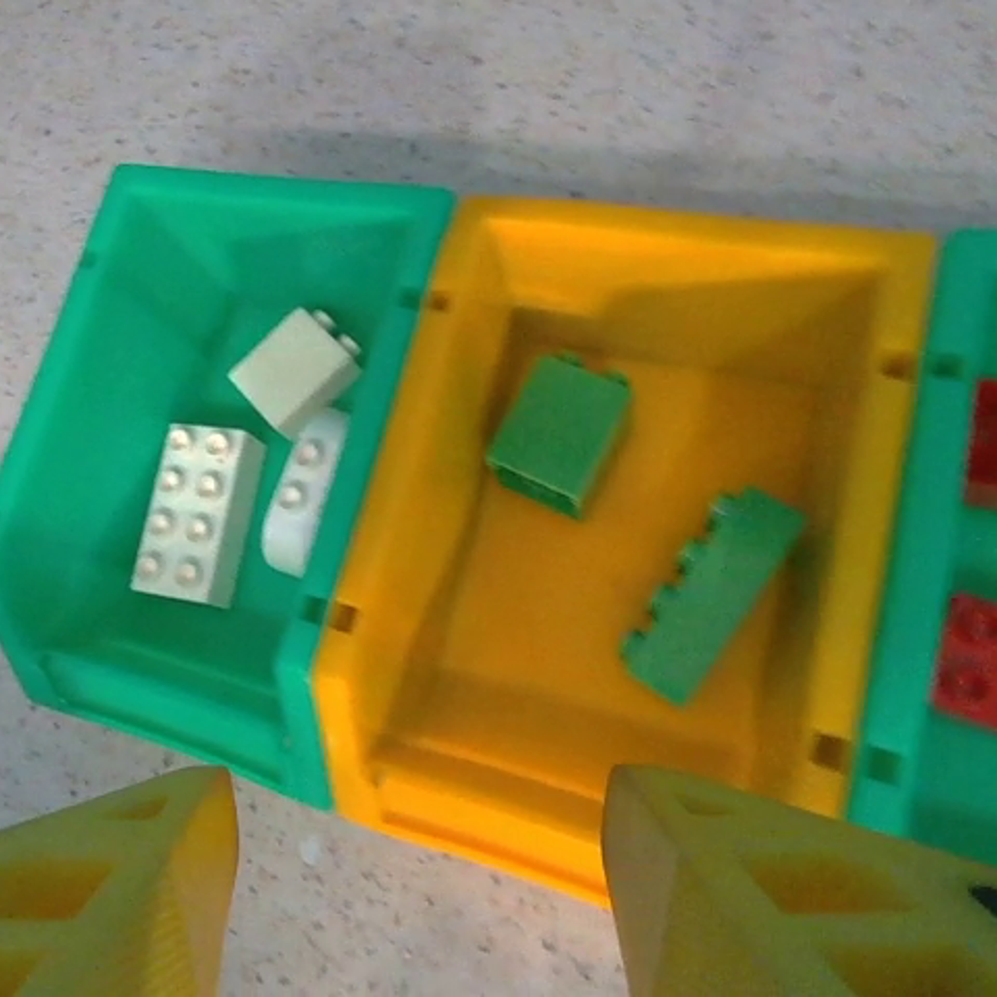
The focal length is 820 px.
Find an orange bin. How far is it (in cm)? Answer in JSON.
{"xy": [570, 707], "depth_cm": 25.6}
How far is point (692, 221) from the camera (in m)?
0.21
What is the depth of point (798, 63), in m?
0.29
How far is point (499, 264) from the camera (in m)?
0.24
